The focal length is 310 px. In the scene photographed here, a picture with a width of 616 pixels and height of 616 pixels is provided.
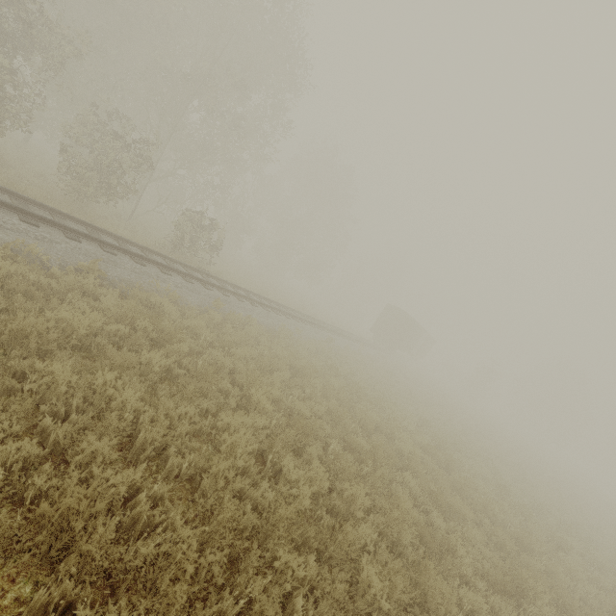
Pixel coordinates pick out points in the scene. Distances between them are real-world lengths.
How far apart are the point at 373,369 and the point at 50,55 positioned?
70.9 ft

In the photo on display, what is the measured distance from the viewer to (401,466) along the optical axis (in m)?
9.01

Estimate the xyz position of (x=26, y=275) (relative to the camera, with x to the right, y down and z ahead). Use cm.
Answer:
(-581, -67, 636)

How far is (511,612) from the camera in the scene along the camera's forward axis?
17.5 ft

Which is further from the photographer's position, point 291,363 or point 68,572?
point 291,363

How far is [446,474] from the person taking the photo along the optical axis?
10.3 metres

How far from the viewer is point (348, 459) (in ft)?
23.4

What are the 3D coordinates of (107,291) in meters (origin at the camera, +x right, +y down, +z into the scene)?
(-5.09, -0.43, 7.81)

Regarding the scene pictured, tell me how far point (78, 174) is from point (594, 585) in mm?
22125

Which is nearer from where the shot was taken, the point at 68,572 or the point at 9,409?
the point at 68,572

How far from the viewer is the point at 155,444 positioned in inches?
169

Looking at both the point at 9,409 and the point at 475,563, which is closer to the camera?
the point at 9,409

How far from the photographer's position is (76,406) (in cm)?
430

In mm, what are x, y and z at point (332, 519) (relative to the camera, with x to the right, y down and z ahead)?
(422, 3631, 5293)

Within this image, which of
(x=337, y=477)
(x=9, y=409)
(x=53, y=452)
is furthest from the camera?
(x=337, y=477)

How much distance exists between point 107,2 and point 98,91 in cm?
451

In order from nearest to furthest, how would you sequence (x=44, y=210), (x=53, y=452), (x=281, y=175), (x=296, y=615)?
(x=296, y=615)
(x=53, y=452)
(x=44, y=210)
(x=281, y=175)

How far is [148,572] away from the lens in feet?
10.5

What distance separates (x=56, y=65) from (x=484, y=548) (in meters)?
20.7

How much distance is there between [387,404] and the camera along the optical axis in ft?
43.3

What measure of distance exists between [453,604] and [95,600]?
478 centimetres
